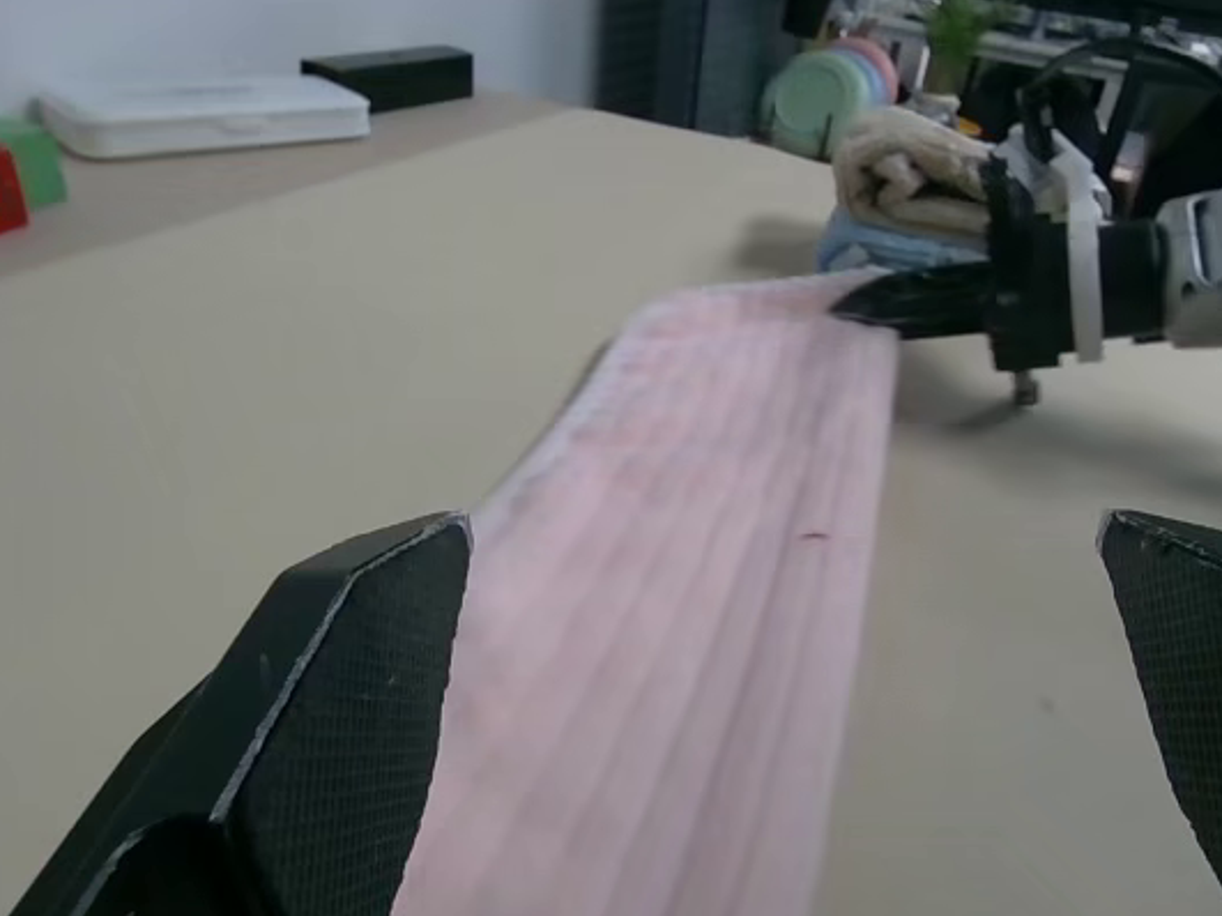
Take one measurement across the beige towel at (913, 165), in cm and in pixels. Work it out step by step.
Real size ≈ 6.3 cm
Edge pixels: (904, 232), (921, 118)
Size in pixels = √((921 - 904)² + (232 - 118)²) = 115 px
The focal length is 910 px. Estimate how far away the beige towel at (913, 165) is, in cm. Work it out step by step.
Depth = focal length × real size / size in pixels = 910 × 6.3 / 115 = 49.9 cm
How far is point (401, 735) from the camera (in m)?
0.081
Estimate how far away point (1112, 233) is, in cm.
36.4
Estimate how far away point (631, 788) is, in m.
0.206
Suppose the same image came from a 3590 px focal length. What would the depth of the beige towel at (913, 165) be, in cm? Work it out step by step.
Depth = focal length × real size / size in pixels = 3590 × 6.3 / 115 = 196.7 cm
